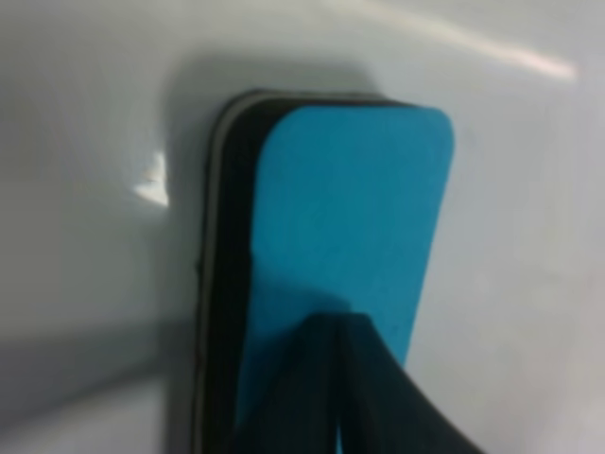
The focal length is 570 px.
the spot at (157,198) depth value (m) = 0.119
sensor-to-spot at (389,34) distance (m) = 0.141
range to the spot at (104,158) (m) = 0.111
